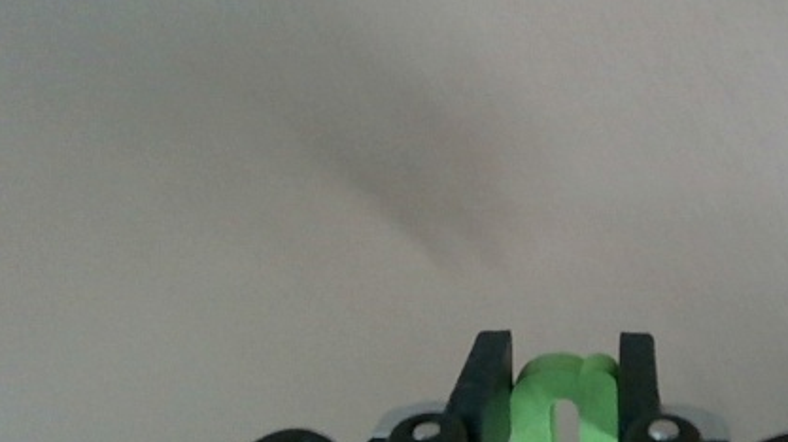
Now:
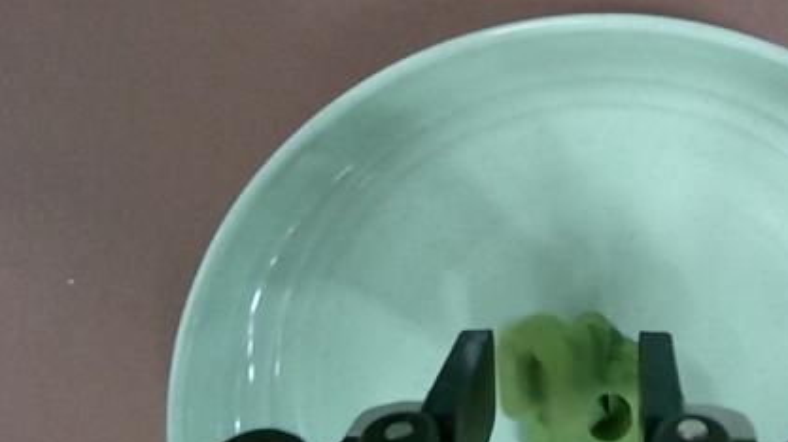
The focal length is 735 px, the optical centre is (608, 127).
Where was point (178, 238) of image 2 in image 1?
out of view
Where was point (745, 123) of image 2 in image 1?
out of view
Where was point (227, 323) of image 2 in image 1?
out of view
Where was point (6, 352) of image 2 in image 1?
out of view
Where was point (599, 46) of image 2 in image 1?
out of view
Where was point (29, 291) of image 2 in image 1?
out of view
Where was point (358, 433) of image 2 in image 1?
on the gripper
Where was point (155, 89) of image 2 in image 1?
out of view
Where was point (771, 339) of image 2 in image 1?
out of view
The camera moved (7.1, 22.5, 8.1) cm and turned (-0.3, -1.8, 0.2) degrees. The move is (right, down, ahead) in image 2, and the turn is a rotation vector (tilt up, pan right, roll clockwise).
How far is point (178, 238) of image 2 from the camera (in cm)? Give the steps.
Same point in image 1: out of view, so can't triangulate
Depth ~ 18.6 cm
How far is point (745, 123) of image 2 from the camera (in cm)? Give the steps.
Same point in image 1: out of view, so can't triangulate
Depth ~ 17.0 cm
